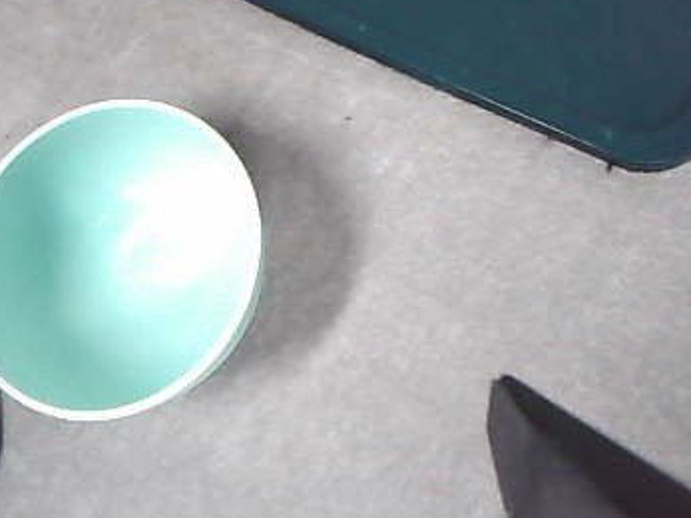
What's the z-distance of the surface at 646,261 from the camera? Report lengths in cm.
34.1 cm.

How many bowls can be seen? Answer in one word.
One

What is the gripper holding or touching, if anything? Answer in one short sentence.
The gripper doesn't appear to be holding anything.

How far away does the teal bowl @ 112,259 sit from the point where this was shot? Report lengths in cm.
38.0 cm.

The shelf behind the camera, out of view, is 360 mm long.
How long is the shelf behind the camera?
360 mm

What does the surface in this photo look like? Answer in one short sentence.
It is a plain, light grey surface with a slightly mottled look.

